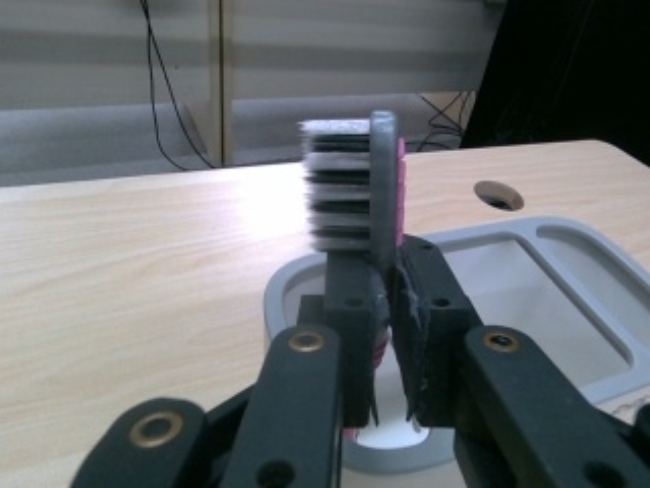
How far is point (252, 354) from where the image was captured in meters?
0.252

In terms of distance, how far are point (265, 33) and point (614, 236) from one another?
1.216 metres

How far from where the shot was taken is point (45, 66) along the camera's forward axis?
116.0cm

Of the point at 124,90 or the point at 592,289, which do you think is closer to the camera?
the point at 592,289

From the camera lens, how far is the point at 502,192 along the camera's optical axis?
1.402 feet

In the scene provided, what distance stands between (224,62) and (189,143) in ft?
1.028

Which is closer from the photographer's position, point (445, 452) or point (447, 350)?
point (447, 350)

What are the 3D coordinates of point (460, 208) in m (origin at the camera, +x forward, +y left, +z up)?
(0.397, -0.123, 0.032)

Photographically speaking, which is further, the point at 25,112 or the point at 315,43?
the point at 25,112

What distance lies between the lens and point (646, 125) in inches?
43.71

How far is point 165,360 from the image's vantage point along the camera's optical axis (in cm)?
24.2

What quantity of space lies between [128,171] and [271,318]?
1.486 m

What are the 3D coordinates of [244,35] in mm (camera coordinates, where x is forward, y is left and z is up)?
(1314, 238, 619)

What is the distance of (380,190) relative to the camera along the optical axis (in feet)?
0.299

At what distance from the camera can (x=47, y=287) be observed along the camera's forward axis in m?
0.268

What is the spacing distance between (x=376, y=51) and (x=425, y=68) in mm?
237

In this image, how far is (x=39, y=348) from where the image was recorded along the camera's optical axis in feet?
0.779

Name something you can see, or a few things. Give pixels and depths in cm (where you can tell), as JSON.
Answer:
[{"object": "holder", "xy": [608, 306]}, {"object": "toothbrush", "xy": [368, 192], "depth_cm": 9.4}]
